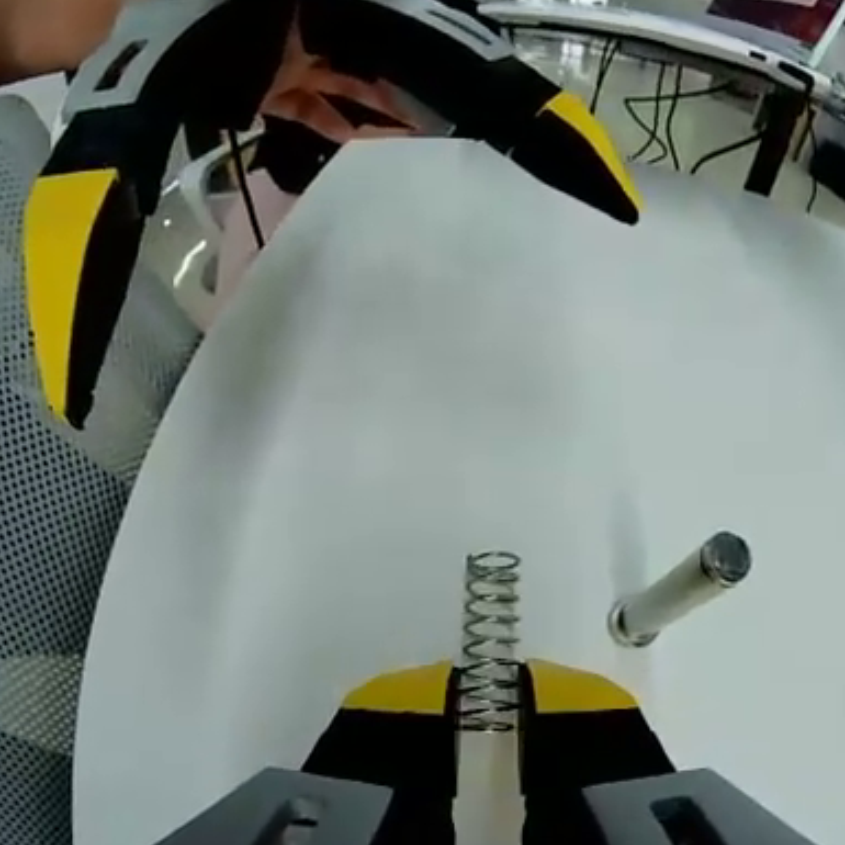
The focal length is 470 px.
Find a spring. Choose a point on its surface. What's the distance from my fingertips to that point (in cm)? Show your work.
Where the fingertips would meet: pixel (485, 678), depth ≈ 12.5 cm
Spring: pixel (490, 571), depth ≈ 14.0 cm
Forward = object depth - fingertip depth = 14.0 - 12.5 = 1.5 cm
Right of the fingertips ≈ 0.2 cm
Down from the fingertips ≈ -2.9 cm
Distance = sqrt(forward^2 + right^2 + down^2) = sqrt(1.5^2 + 0.2^2 + (-2.9)^2) = 3.3 cm
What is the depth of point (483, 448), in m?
0.165
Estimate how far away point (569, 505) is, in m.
0.155
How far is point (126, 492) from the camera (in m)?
0.156
